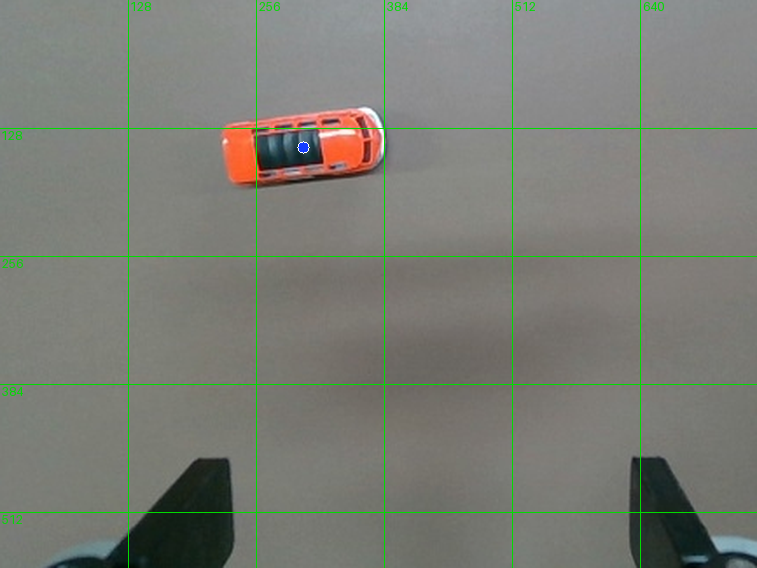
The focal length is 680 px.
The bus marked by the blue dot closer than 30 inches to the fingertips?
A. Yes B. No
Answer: A.
